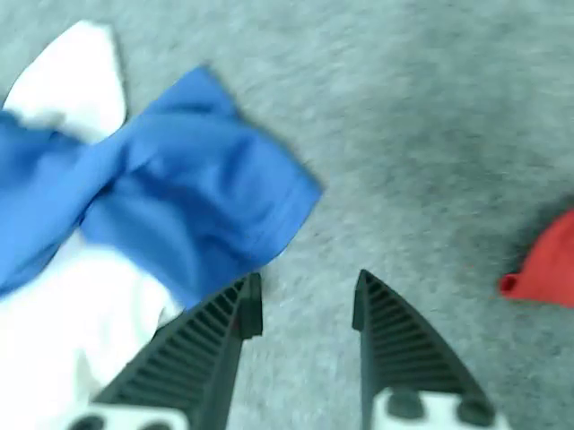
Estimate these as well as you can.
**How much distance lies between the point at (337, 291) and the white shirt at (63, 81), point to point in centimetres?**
A string stretched from the point at (337, 291) to the white shirt at (63, 81) would measure 21.4cm.

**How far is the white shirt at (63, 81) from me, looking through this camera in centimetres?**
The scene depth at the white shirt at (63, 81) is 25.1cm.

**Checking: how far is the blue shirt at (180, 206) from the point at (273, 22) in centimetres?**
Measured point to point, the blue shirt at (180, 206) and the point at (273, 22) are 13.0cm apart.

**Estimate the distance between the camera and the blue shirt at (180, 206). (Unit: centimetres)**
The depth of the blue shirt at (180, 206) is 22.6cm.

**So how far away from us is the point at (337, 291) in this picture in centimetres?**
From the lens, the point at (337, 291) is about 25.3cm away.

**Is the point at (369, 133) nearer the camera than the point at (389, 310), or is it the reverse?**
When the point at (369, 133) and the point at (389, 310) are compared by distance to the camera, the closer is the point at (389, 310).

